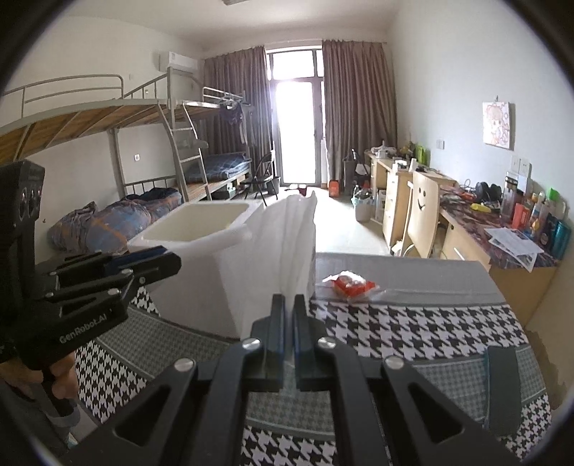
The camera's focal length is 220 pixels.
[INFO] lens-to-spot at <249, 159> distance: 3.5 m
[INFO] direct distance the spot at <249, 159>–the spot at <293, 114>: 1.1 m
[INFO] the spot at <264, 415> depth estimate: 0.2 m
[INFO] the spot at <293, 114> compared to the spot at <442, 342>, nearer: the spot at <442, 342>
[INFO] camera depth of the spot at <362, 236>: 2.2 m
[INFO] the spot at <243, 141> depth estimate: 3.2 m
